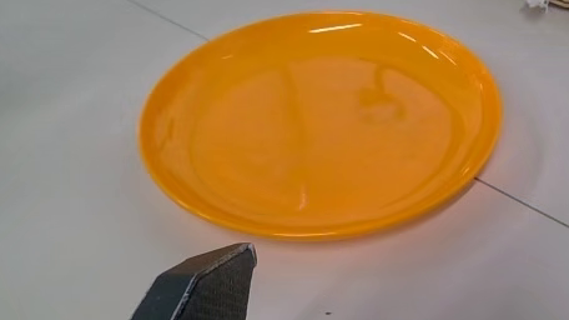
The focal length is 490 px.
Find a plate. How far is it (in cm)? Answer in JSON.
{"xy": [322, 114], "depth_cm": 29.2}
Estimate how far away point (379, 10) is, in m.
0.380
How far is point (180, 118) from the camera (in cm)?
29.0
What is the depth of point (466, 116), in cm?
27.9
